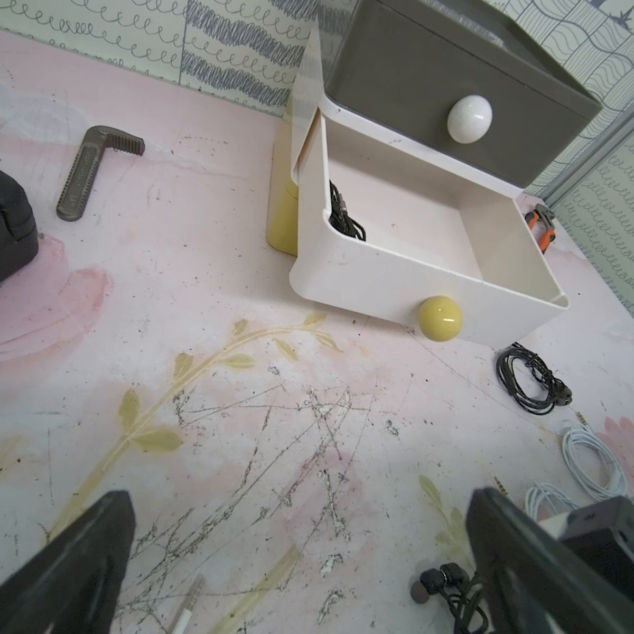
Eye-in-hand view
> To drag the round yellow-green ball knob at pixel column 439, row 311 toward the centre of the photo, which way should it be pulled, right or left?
Left
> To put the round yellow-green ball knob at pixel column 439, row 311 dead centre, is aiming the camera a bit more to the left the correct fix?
No
